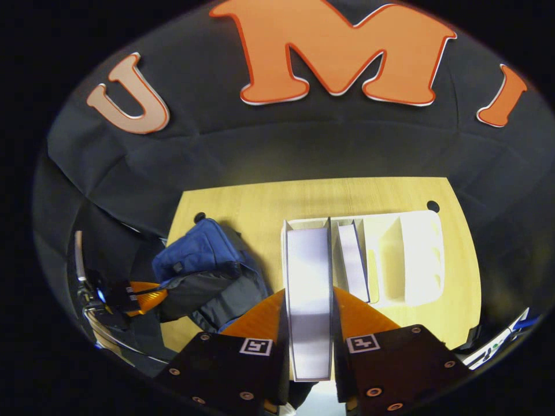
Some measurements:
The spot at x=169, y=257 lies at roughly 46.0 centimeters from the camera.
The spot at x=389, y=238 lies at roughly 38.5 centimeters from the camera.
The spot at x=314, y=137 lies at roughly 39.5 centimeters from the camera.
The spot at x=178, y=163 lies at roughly 51.7 centimeters from the camera.
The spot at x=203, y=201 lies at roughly 69.2 centimeters from the camera.
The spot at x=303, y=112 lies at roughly 31.8 centimeters from the camera.
